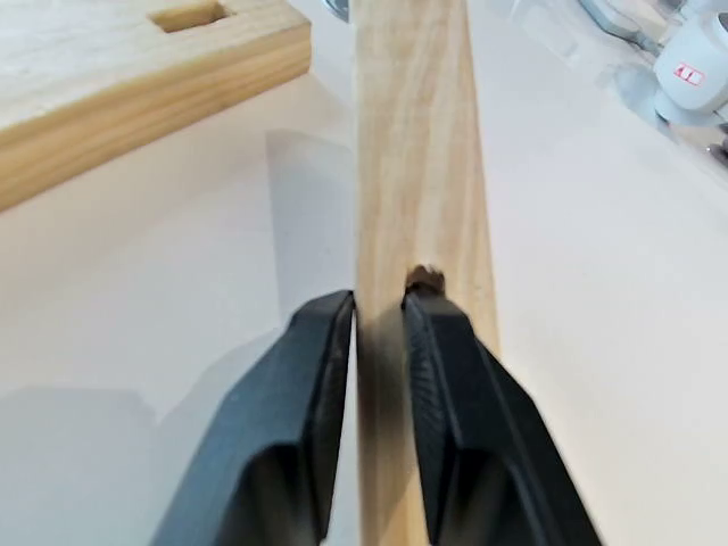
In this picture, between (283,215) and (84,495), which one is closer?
(84,495)

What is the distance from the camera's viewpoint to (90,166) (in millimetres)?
127

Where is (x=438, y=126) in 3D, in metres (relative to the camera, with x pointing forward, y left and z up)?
(0.116, -0.023, 0.054)

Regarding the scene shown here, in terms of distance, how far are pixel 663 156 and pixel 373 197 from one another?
0.30m

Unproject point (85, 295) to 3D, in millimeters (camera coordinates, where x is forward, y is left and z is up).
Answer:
(108, 89, -2)

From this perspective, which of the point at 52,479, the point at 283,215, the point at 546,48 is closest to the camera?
the point at 52,479

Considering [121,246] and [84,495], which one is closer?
[84,495]

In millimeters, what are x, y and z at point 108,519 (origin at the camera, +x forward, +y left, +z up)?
(87, 67, -59)

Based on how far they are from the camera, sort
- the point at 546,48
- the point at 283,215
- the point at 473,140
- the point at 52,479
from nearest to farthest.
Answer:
the point at 52,479 < the point at 473,140 < the point at 283,215 < the point at 546,48

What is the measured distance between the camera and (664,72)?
0.985ft

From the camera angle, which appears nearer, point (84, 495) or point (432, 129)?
point (84, 495)

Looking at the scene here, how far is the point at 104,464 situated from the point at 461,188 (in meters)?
0.13

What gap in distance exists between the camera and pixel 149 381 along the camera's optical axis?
103mm

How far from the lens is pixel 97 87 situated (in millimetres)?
120

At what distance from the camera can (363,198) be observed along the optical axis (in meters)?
0.11

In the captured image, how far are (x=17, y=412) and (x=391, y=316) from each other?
10.4cm

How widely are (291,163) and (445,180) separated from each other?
0.08m

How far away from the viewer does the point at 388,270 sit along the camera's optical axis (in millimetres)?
101

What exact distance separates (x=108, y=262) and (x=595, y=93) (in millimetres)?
373

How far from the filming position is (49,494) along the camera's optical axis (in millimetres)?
86

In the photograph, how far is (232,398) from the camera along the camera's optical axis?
62mm

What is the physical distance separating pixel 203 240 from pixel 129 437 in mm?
68

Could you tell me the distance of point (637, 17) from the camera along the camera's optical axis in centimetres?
39.0
